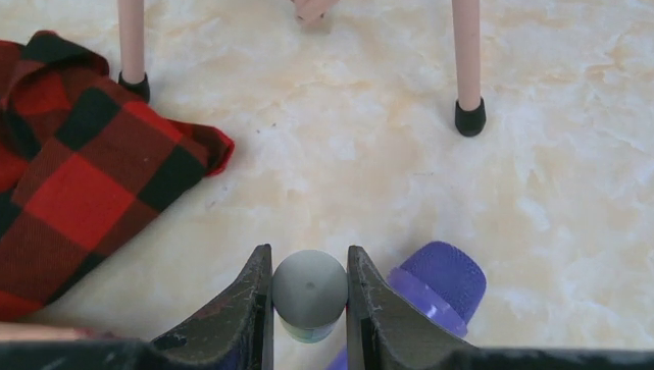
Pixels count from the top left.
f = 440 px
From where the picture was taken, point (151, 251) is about 266 mm away.
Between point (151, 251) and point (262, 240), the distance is 67 mm.
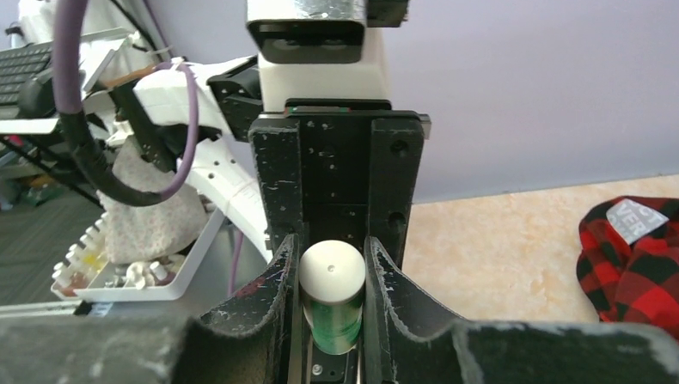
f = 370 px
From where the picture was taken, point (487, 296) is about 523 mm away.
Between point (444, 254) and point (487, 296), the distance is 102 mm.
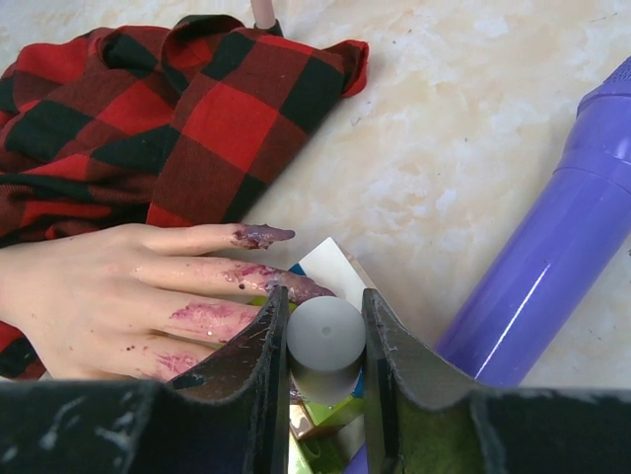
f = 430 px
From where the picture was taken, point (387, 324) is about 108 mm away.
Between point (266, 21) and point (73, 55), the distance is 140 mm.
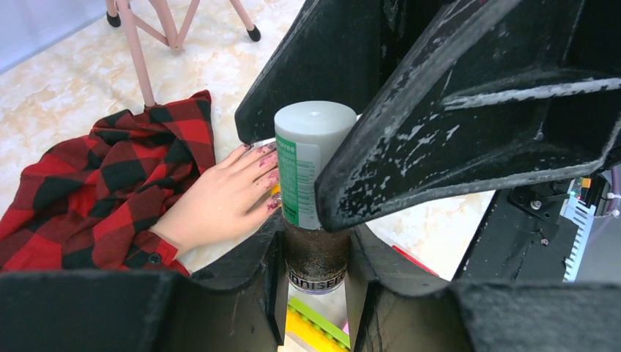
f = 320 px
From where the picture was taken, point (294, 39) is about 106 mm away.
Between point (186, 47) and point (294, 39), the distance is 512 mm.
